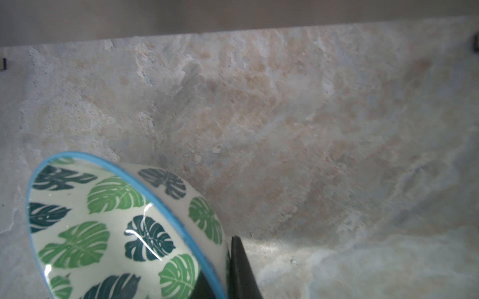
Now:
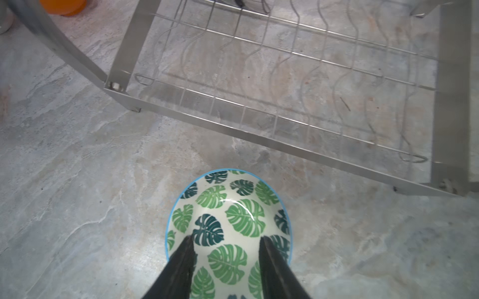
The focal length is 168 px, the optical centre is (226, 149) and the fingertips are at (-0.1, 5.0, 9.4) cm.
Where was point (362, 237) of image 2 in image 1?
[401, 168]
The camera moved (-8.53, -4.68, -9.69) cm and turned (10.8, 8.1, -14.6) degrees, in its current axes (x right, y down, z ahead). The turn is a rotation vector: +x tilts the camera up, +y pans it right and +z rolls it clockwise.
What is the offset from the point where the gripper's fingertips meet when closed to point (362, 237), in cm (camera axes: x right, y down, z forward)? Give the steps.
Match in image 1: (401, 168)
Lens distortion: small
With the camera's turn undone = (401, 168) rotated by (-10.8, -8.1, 14.6) degrees = (353, 235)
Disparity in x = 353 - 362 = -9 px, too small to triangulate
Depth ≈ 21.0 cm
Right of the camera ≈ 17.1 cm
Down from the camera ≈ 10.4 cm
Offset = (right, down, depth) - fingertips = (17.1, 10.4, 21.0) - (-0.1, 5.0, 9.4) = (17.2, 5.4, 11.6) cm
Would the fingertips close on that exact spot? no
